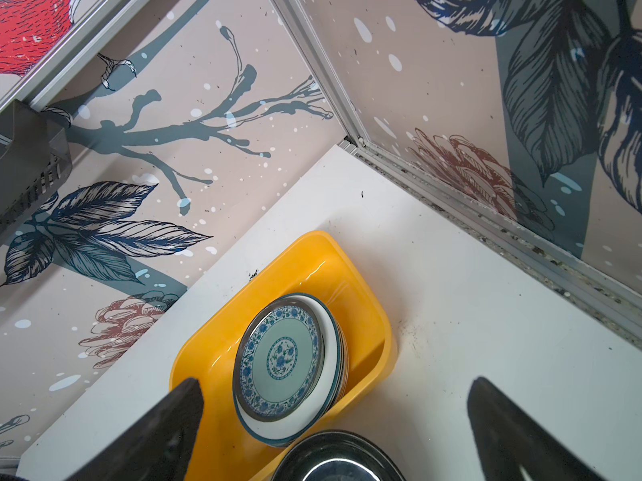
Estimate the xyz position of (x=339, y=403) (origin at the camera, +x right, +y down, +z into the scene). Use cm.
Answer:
(2.1, 16.5, 29.4)

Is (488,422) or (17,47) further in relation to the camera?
(17,47)

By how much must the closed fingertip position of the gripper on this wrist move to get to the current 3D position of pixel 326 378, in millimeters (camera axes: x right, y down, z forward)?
(2, 109, 240)

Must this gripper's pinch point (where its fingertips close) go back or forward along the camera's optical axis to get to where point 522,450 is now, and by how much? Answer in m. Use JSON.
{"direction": "back", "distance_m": 0.030}

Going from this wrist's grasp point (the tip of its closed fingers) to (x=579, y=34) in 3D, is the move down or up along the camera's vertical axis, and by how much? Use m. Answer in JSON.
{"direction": "up", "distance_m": 0.171}

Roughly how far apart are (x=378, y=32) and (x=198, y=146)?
415mm

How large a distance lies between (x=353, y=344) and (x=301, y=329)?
0.078 m

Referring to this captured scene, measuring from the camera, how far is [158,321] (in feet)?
2.341

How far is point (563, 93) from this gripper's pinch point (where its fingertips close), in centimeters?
25.7

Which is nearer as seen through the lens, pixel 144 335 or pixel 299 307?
pixel 299 307

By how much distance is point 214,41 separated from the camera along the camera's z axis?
0.493 metres

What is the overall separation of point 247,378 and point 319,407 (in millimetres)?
133

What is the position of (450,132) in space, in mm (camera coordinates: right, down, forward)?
(176, -136, 354)

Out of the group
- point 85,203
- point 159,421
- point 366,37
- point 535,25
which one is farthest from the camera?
point 85,203

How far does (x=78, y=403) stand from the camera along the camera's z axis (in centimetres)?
71.8

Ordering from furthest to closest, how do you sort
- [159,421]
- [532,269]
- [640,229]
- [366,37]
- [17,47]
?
[17,47] → [366,37] → [532,269] → [640,229] → [159,421]

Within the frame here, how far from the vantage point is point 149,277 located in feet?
2.209

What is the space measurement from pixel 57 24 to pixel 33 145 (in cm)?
19.0

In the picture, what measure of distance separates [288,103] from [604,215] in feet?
1.832

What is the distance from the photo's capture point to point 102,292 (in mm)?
645

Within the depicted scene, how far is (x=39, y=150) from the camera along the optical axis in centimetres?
36.4

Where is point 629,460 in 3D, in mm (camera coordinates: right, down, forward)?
(259, 172, 214)

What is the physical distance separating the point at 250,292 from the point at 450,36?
42.9 centimetres

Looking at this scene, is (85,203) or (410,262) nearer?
(410,262)

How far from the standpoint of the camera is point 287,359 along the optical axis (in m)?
0.388

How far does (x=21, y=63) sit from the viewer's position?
0.419 meters

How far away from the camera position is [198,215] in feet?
2.133
